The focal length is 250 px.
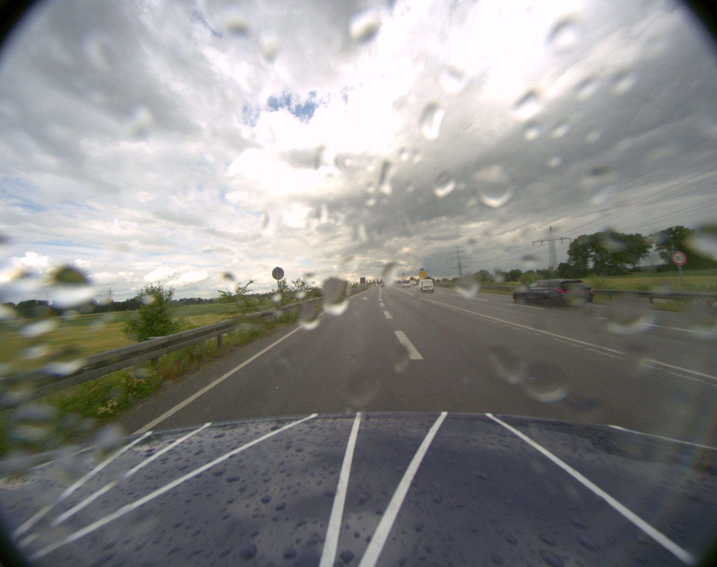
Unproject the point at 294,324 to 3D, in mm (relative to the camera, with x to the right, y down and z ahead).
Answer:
(-2818, 1635, 10903)

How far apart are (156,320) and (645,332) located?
20.1 meters

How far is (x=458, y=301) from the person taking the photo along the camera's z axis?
18381mm

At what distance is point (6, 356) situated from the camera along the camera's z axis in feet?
83.7

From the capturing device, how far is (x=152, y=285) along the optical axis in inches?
535

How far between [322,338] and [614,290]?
40.4ft

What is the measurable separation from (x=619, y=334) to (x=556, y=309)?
20.5 ft

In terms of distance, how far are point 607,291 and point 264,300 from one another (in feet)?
77.4

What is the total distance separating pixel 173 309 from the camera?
560 inches

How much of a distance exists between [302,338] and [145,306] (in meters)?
11.2

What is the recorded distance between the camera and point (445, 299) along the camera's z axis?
20.7 metres

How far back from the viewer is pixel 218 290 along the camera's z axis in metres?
23.6

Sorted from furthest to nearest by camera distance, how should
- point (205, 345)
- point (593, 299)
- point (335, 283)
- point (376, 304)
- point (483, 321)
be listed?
point (335, 283), point (376, 304), point (593, 299), point (483, 321), point (205, 345)

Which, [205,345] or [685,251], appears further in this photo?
[685,251]

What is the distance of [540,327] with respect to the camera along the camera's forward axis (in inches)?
331

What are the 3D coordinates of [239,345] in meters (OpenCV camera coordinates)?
(-3.55, 1.74, 7.40)

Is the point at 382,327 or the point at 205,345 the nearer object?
the point at 205,345

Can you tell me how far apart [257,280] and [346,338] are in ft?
68.2

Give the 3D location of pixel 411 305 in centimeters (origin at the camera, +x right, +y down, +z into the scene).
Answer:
(361, 133, 1776)

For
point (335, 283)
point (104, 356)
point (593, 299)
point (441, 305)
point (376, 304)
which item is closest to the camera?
point (593, 299)

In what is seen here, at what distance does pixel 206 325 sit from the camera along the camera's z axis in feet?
131

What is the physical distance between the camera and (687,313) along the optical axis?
392 inches

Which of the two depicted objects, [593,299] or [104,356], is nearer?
[593,299]
